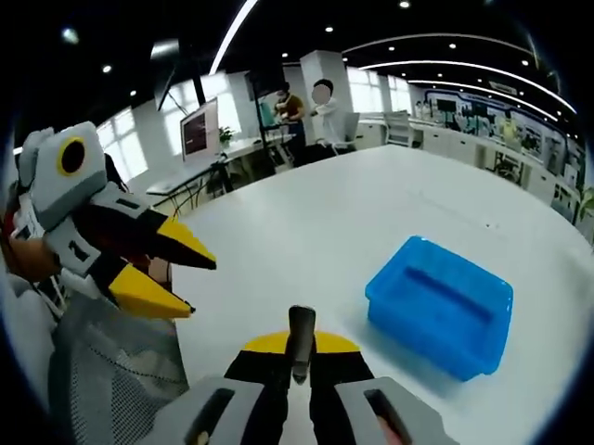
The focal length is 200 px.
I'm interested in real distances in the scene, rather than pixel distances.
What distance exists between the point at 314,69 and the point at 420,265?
420.0 centimetres

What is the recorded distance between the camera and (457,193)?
0.413m

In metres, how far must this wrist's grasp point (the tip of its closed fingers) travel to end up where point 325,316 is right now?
0.107

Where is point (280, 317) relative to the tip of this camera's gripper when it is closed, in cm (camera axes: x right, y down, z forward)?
(-2.7, 4.1, 10.5)

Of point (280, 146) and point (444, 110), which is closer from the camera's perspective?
point (280, 146)

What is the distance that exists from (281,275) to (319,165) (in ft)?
1.855

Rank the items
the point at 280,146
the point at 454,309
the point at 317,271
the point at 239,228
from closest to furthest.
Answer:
the point at 454,309 < the point at 317,271 < the point at 239,228 < the point at 280,146

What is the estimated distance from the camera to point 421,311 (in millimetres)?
194

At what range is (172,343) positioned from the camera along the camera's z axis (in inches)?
8.11

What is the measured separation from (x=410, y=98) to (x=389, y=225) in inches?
260.99

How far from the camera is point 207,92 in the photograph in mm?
3044

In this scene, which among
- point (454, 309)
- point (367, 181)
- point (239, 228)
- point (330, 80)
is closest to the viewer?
point (454, 309)

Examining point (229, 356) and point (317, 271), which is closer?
point (229, 356)

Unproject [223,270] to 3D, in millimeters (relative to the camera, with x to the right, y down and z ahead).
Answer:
(-133, 60, 321)

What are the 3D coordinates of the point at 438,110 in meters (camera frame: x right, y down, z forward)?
(3.580, -3.227, 3.303)

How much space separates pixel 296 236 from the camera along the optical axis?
0.366m

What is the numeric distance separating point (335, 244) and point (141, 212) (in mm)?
285

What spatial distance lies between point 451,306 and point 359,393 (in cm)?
22.7

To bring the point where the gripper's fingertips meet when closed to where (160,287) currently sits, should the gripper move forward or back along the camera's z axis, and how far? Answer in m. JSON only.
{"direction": "back", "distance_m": 0.043}

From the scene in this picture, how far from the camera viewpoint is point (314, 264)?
300 mm

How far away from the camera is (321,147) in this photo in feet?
6.623

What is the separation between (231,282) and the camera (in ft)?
0.963

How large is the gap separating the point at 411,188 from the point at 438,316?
1.277ft

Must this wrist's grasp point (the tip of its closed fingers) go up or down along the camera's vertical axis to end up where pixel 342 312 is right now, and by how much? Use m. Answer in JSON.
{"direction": "down", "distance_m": 0.032}

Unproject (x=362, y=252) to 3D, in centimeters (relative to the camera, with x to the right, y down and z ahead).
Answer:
(10.1, 2.7, 30.3)

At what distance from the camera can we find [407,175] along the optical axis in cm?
54.4

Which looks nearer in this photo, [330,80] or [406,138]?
[406,138]
